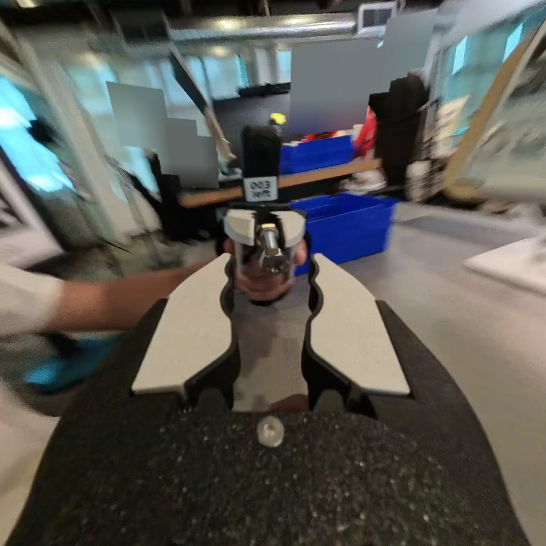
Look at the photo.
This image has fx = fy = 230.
<question>60 centimetres — is the surface at column 255, row 377 closer than that to the camera? (Y/N)</question>
<answer>Y</answer>
<question>6.3 centimetres — is the nut @ column 273, row 263 closer than that to the camera? (Y/N)</question>
<answer>N</answer>
<question>210 centimetres — is the surface at column 142, row 231 closer than that to the camera? (Y/N)</question>
<answer>N</answer>
<question>3.9 centimetres — is the surface at column 425, row 394 closer than that to the camera? (Y/N)</question>
<answer>N</answer>
<question>40 centimetres — is the surface at column 12, row 502 closer than that to the camera? (Y/N)</question>
<answer>Y</answer>
